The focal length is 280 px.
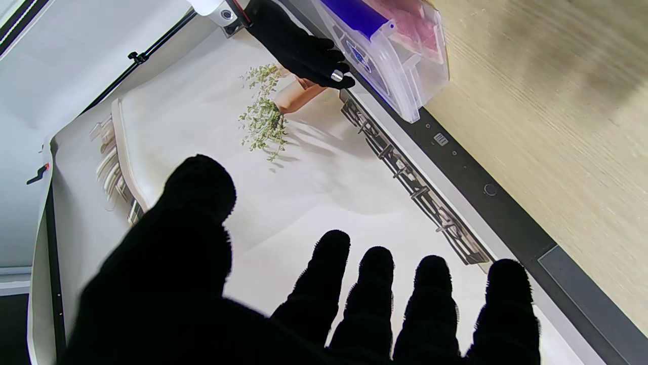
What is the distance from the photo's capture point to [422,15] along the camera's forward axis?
247mm

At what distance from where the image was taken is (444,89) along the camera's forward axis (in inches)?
12.80

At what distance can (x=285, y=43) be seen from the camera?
1.122ft
